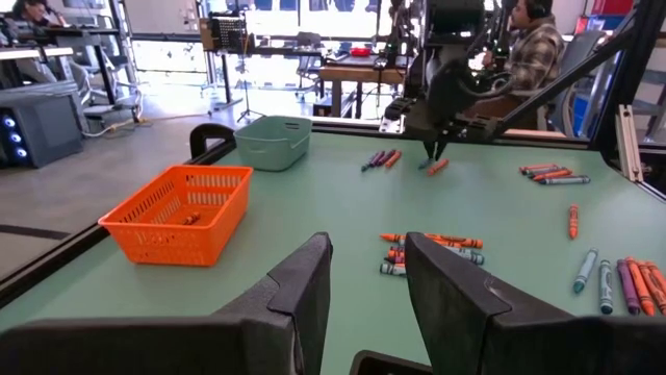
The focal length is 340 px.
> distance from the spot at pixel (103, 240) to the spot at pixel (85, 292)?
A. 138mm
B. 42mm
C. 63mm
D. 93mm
D
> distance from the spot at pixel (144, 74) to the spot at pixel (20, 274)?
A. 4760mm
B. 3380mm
A
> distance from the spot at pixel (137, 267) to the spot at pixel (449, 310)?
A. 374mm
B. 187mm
A
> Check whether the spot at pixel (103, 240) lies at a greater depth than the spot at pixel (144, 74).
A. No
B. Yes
A
